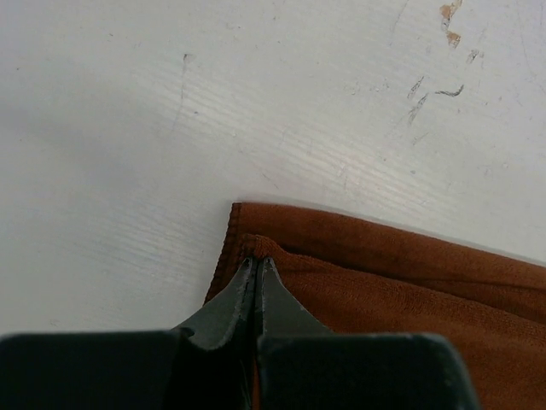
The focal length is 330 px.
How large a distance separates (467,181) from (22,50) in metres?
0.244

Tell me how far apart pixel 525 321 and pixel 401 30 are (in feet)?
0.588

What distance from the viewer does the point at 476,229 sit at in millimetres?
194

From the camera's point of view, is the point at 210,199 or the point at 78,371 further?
the point at 210,199

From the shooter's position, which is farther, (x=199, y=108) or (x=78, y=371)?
(x=199, y=108)

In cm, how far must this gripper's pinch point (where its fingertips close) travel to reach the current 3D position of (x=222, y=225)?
4.3

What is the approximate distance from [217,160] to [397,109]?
0.101 meters

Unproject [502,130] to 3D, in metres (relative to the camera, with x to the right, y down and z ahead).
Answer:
(0.128, -0.044, 0.187)

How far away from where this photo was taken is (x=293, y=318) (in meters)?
0.083

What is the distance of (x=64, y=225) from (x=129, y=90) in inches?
3.10

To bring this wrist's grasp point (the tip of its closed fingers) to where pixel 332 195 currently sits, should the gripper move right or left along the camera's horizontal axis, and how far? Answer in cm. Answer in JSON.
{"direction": "right", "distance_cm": 3.8}

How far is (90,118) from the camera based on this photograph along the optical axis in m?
0.168

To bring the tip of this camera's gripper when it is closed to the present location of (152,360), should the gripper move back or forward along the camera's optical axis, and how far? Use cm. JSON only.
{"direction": "back", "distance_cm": 11.7}

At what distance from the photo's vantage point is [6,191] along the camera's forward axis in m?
0.170

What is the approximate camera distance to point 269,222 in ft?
0.581

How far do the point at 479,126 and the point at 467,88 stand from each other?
0.023 metres

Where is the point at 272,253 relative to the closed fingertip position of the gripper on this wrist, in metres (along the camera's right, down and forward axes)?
(0.005, 0.000, 0.028)

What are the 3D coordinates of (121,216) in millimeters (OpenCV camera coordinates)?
(-84, 5, 176)

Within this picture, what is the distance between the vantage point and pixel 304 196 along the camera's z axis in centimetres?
18.3

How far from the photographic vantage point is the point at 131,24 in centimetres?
16.4

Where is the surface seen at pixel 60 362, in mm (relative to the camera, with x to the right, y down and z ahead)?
(-21, 15, 31)

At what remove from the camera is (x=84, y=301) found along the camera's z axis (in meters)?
0.181

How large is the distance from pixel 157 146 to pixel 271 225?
0.073 metres

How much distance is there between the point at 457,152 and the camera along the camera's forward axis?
18.7cm
